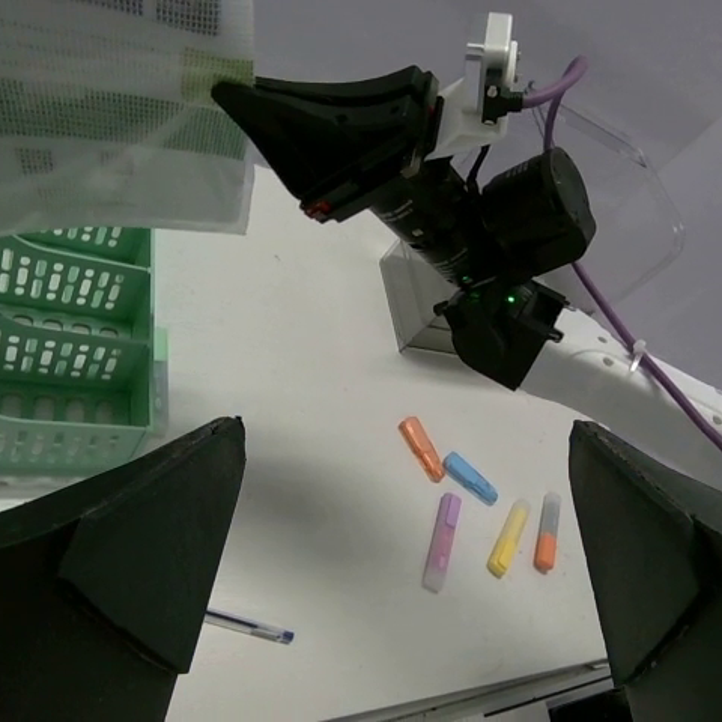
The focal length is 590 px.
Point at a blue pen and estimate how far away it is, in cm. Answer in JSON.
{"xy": [458, 467], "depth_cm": 74.1}
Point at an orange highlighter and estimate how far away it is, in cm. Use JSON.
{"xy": [411, 429], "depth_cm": 73.1}
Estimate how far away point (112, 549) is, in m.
0.089
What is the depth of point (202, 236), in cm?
71.1
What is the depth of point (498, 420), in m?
0.853
